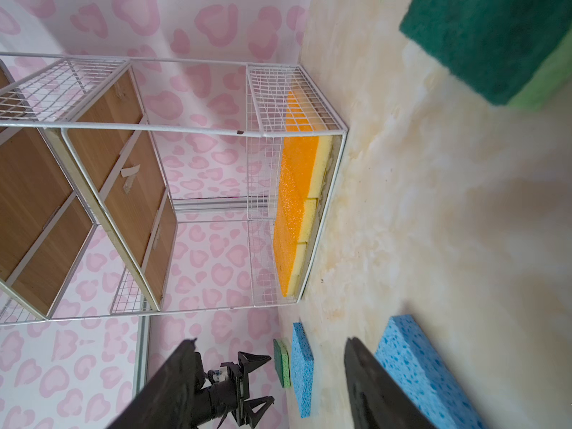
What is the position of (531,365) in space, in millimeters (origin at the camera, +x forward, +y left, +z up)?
(97, -91, -53)

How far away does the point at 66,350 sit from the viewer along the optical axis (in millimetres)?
634

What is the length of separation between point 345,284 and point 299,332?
21.0cm

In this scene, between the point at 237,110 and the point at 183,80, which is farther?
the point at 237,110

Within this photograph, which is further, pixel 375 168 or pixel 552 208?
pixel 375 168

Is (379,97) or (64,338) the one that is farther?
(64,338)

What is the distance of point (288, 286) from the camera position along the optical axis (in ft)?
1.26

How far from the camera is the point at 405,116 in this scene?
15.6 cm

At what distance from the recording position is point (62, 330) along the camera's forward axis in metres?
0.65

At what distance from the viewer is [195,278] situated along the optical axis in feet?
2.51

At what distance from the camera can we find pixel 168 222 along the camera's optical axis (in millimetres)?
452

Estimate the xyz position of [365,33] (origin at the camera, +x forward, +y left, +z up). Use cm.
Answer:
(19.6, -6.2, 13.4)

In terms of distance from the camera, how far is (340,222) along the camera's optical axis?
0.25 meters

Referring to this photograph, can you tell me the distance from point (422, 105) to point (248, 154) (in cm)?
53.2

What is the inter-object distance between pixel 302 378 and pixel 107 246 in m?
0.73

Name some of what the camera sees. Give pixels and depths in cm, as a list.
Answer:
- shelf (20,207): 30.8 cm
- blue sponge (420,374): 13.2 cm

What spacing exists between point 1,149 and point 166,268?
10.55 inches

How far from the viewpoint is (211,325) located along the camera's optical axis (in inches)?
28.56
